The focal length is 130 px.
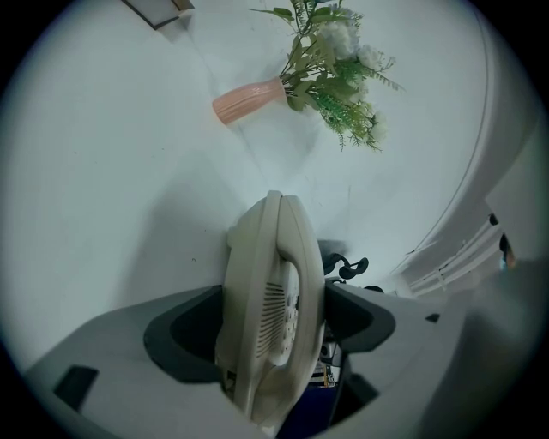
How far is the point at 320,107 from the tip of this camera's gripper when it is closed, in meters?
0.287

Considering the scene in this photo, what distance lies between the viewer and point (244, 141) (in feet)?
1.069

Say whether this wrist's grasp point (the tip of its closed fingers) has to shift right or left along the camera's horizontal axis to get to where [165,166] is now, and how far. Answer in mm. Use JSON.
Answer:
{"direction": "left", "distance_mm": 99}

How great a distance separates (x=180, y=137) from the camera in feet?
0.351

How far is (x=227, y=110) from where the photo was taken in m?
0.184

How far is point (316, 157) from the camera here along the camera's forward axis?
389 mm

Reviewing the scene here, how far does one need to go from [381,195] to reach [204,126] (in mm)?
719

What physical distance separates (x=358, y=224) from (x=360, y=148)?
17.24 inches

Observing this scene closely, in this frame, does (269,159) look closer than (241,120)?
No

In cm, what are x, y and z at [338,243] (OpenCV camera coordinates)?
(42.3, 14.6, 78.0)

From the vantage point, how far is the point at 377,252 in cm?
99.0

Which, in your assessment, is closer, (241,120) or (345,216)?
(241,120)

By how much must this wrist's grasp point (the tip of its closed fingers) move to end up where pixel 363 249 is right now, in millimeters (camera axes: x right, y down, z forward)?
(704, 172, 782)

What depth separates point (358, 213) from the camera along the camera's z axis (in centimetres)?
58.8

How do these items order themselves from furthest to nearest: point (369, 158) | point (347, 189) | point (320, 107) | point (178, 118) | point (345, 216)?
point (345, 216) → point (347, 189) → point (369, 158) → point (320, 107) → point (178, 118)

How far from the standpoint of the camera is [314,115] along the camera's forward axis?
0.965 ft

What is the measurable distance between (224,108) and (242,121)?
0.136 metres

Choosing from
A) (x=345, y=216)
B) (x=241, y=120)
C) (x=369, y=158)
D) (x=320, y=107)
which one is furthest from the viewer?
(x=345, y=216)

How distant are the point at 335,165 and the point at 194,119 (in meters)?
0.431

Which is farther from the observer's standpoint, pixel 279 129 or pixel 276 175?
pixel 276 175

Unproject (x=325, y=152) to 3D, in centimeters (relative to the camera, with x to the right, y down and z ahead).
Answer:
(17.0, -22.2, 37.5)

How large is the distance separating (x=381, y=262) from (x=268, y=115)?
1.778 metres

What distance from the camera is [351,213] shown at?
23.20 inches

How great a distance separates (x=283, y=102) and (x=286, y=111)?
0.088 feet

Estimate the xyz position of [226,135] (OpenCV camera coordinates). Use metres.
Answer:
(-0.091, -0.169, 0.221)

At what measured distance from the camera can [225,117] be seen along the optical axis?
0.635ft

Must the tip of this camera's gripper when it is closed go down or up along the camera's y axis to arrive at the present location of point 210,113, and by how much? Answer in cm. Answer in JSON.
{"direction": "up", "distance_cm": 24.0}
